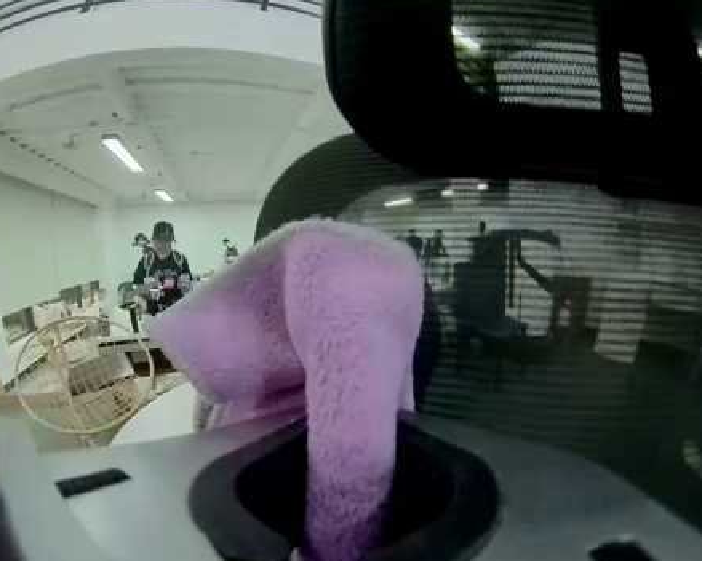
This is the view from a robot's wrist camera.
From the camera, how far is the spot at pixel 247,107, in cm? Roughly 208.5 centimetres
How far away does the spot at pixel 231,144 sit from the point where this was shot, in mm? Roughly 2824 millimetres
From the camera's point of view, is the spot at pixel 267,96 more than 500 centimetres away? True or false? False
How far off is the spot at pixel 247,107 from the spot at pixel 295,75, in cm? Roughly 87.7 centimetres
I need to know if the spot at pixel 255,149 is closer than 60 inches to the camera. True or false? False
